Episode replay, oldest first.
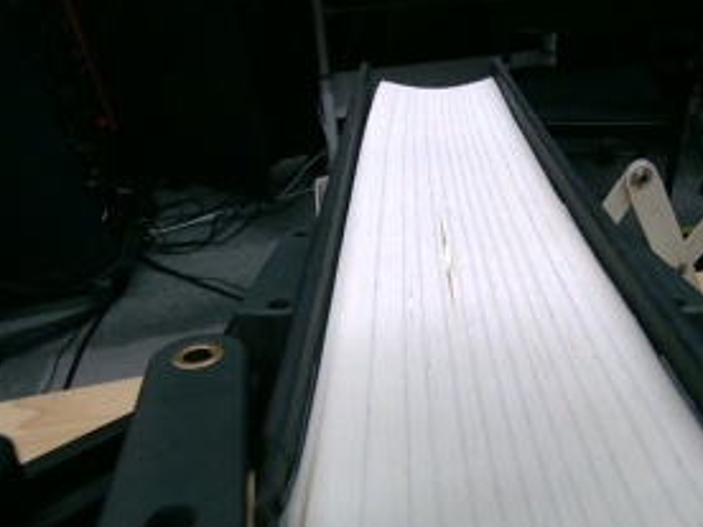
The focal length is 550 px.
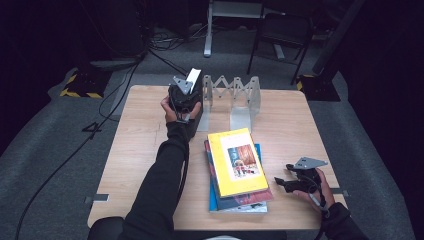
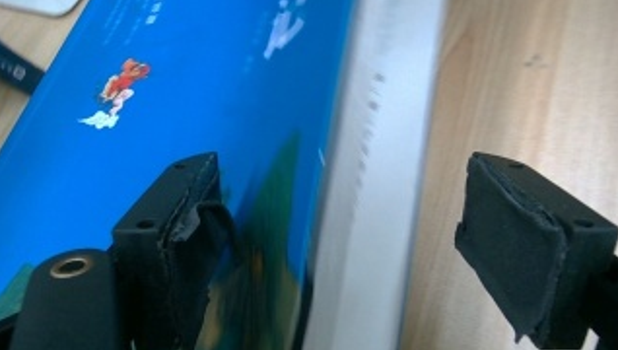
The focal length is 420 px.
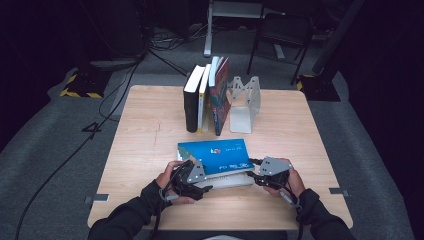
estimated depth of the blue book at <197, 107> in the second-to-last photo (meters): 0.16
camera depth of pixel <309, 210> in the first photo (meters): 1.82
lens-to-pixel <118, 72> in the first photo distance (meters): 1.71
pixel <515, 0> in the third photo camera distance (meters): 0.20
